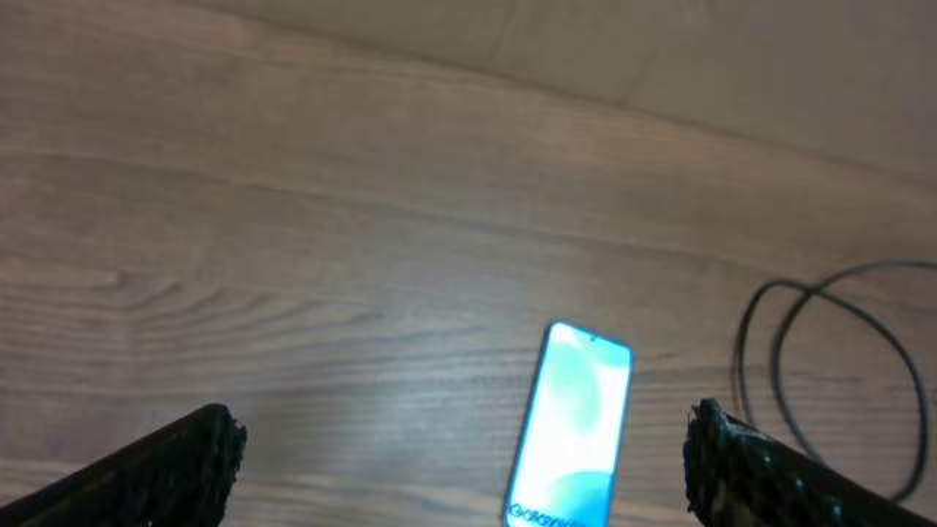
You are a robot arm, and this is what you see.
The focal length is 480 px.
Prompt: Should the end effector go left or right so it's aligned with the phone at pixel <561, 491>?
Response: right

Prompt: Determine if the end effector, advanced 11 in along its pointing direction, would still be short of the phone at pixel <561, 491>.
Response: no

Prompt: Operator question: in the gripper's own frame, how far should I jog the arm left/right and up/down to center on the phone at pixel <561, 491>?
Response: right 2.7 in / down 9.2 in

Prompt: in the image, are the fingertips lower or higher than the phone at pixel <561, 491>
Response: higher

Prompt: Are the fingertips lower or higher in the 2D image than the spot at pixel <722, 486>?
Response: higher

